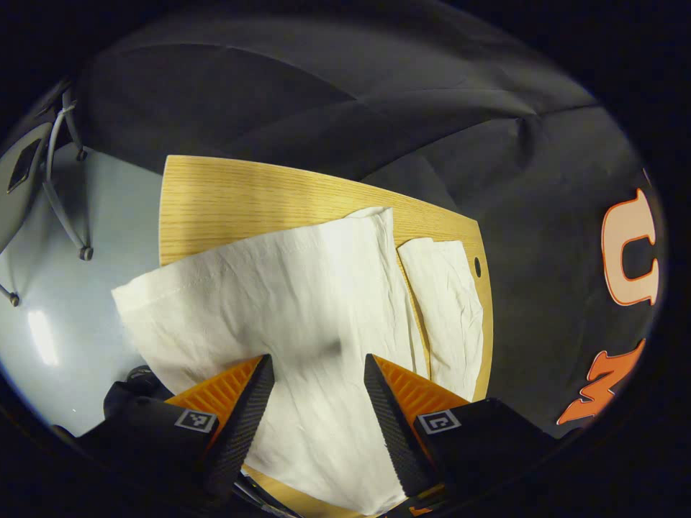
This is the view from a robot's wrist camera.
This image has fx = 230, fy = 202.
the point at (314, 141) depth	52.1 cm
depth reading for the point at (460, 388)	32.9 cm
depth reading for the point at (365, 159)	59.3 cm
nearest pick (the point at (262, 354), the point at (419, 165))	the point at (262, 354)
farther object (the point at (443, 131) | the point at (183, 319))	the point at (443, 131)
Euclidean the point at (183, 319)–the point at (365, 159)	62.6 cm
